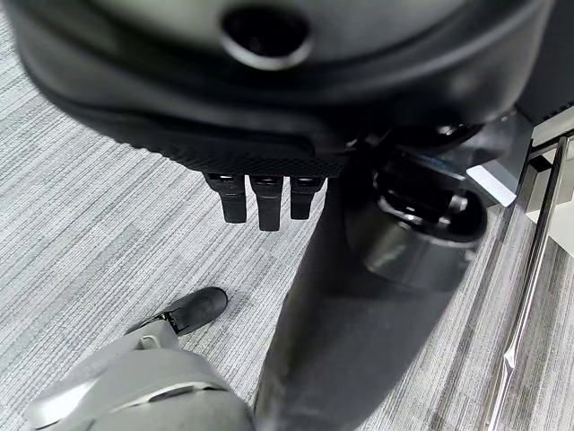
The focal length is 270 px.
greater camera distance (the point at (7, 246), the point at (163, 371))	The point at (7, 246).
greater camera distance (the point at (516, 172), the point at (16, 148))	The point at (516, 172).
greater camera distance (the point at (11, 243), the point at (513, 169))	The point at (513, 169).
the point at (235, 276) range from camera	59.9 cm.
